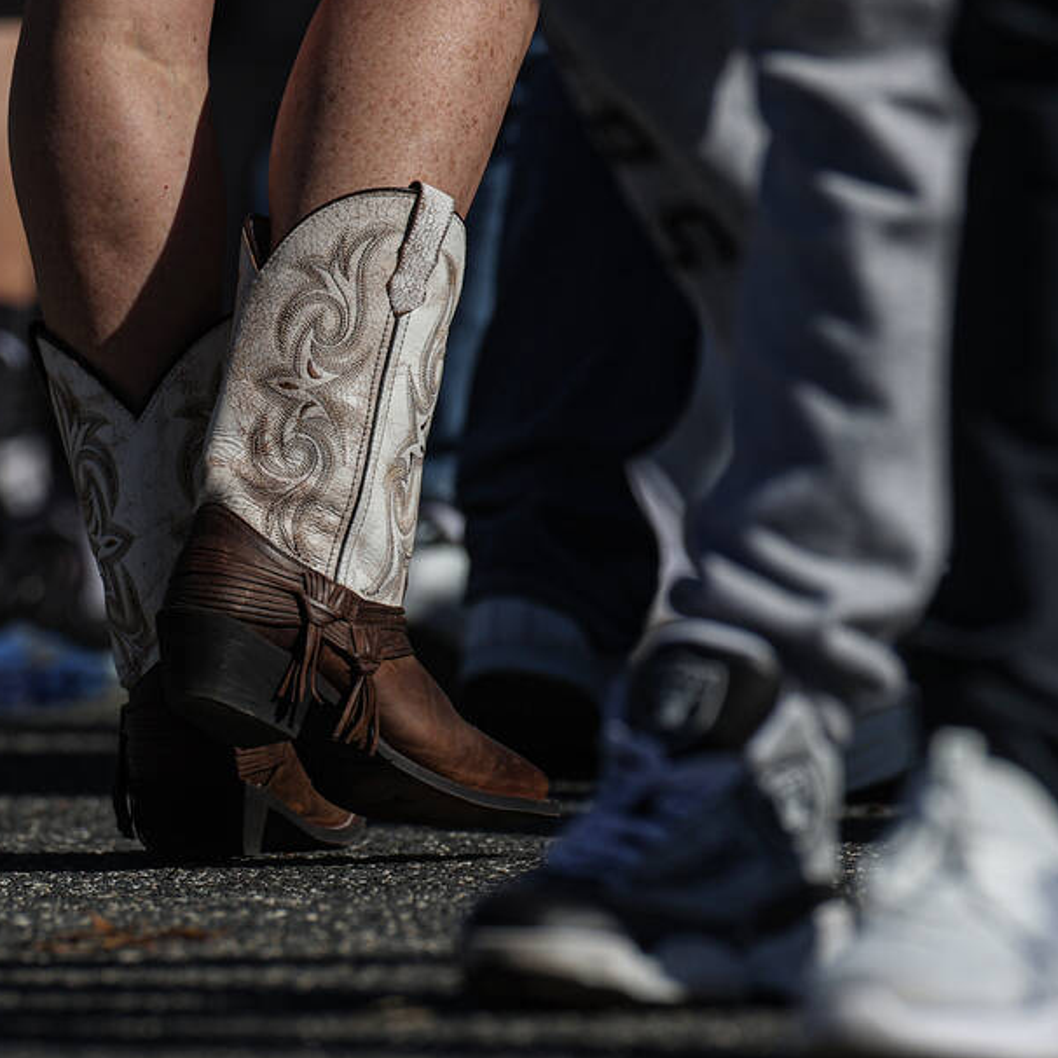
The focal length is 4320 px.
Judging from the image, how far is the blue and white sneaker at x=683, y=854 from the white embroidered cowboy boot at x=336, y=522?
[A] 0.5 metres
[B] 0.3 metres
[A] 0.5 metres
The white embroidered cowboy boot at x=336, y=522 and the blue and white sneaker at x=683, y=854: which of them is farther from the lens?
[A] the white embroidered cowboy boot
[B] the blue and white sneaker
[A] the white embroidered cowboy boot
